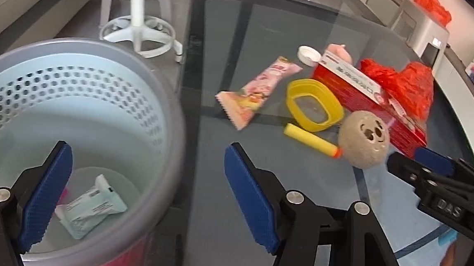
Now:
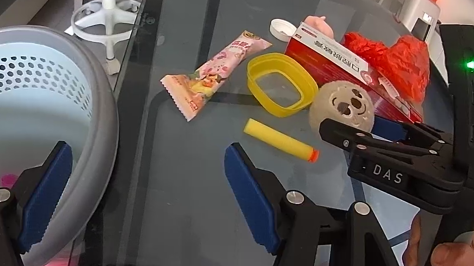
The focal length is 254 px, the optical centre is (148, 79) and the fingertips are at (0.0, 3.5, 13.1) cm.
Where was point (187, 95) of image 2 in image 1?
[239, 108]
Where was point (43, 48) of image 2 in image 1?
[103, 60]
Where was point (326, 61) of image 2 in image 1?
[346, 84]
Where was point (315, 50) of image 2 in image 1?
[337, 75]
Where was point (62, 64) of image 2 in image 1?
[122, 76]
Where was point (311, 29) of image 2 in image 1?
[334, 56]
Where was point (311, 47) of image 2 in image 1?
[334, 72]
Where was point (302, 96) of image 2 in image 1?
[329, 116]
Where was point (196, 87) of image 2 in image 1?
[244, 102]
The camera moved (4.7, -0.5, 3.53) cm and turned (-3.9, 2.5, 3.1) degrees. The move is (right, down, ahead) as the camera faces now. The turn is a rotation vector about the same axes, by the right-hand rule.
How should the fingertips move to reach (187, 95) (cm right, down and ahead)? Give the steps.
Same point in image 1: (239, 108)
Lens distortion: too large to triangulate
Depth ≈ 20.8 cm
Right of the camera = (x - centre x) × depth / focal length = (187 - 148) × 20.8 / 254 = 3.2 cm
Down from the camera = (y - centre y) × depth / focal length = (95 - 79) × 20.8 / 254 = 1.3 cm
Offset = (right, down, depth) - fingertips = (3.2, 1.3, 20.8) - (0.0, 3.5, 13.1) = (3.2, -2.2, 7.7) cm
Between the fingers? no
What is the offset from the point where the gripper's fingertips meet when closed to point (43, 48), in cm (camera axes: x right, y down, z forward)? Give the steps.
Same point in image 1: (103, 60)
Lens distortion: too large to triangulate
Depth ≈ 25.6 cm
Right of the camera ≈ -11.3 cm
Down from the camera ≈ -3.3 cm
Offset = (right, down, depth) - fingertips = (-11.3, -3.3, 25.6) - (0.0, 3.5, 13.1) = (-11.3, -6.8, 12.5) cm
Between the fingers? no
